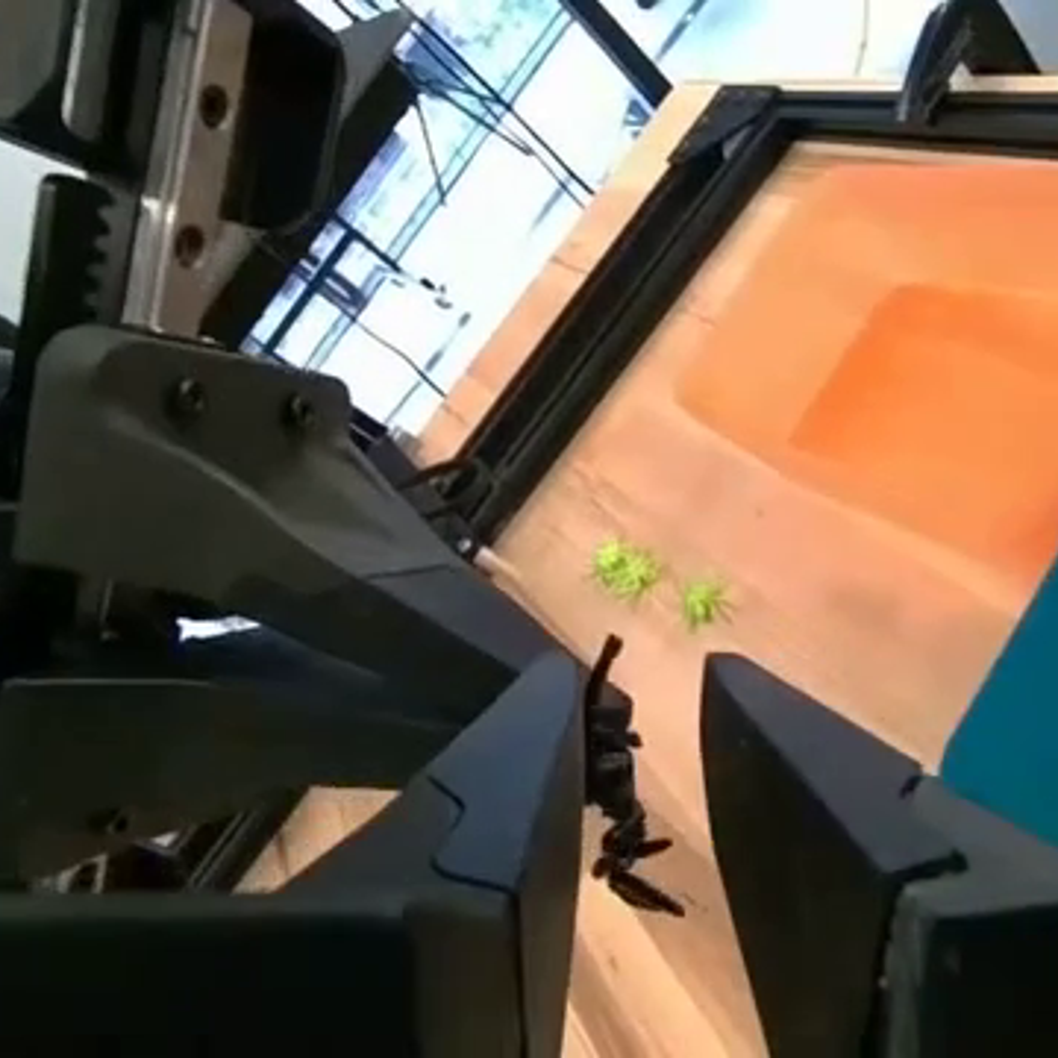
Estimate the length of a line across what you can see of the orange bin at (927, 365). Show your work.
Real span ≈ 14.8 cm
Opposite edges: (845, 501), (1056, 162)
Span in the image = √((1056 - 845)² + (501 - 162)²) = 399 px
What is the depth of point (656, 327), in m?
0.575
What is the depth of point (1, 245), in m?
2.553
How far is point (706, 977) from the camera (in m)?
0.343
